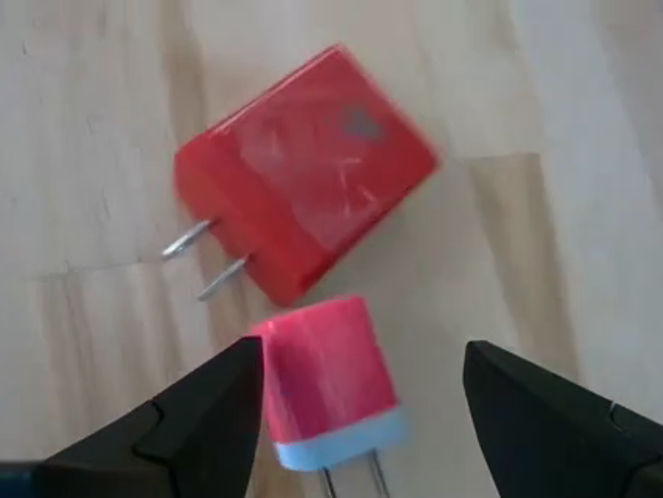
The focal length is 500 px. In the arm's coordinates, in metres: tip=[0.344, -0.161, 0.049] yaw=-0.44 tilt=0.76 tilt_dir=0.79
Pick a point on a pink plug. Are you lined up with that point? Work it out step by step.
Pink plug: at (336, 419)
Where the gripper would land if it went straight down: (359, 372)
Gap right in the image ≈ -0.005 m
Gap up in the image ≈ -0.011 m
Image right, in the arm's axes = (cos(yaw), sin(yaw)) = (cos(-0.44), sin(-0.44)) = (0.905, -0.426)
Image up, in the arm's axes = (-sin(yaw), cos(yaw)) = (0.426, 0.905)
Move = gap right × image right + gap up × image up = -0.005 × (0.905, -0.426) + (-0.011) × (0.426, 0.905) = (-0.009, -0.008) m
Goal = tip + move = (0.344, -0.161) + (-0.009, -0.008) = (0.335, -0.169) m
Distance to move = √((-0.009)² + (-0.008)²) = 0.012 m
Lined up (within 0.02 m)? 0.012 < 0.02, so yes
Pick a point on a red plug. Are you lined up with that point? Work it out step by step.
Red plug: at (294, 175)
Where the gripper would land if it went straight down: (359, 372)
Gap right in the image ≈ -0.017 m
Gap up in the image ≈ 0.045 m
Image right, in the arm's axes = (cos(yaw), sin(yaw)) = (cos(-0.44), sin(-0.44)) = (0.905, -0.426)
Image up, in the arm's axes = (-sin(yaw), cos(yaw)) = (0.426, 0.905)
Move = gap right × image right + gap up × image up = -0.017 × (0.905, -0.426) + 0.045 × (0.426, 0.905) = (0.004, 0.048) m
Goal = tip + move = (0.344, -0.161) + (0.004, 0.048) = (0.348, -0.113) m
Distance to move = √(0.004² + 0.048²) = 0.048 m
Lined up (within 0.02 m)? 0.048 ≥ 0.02, so no
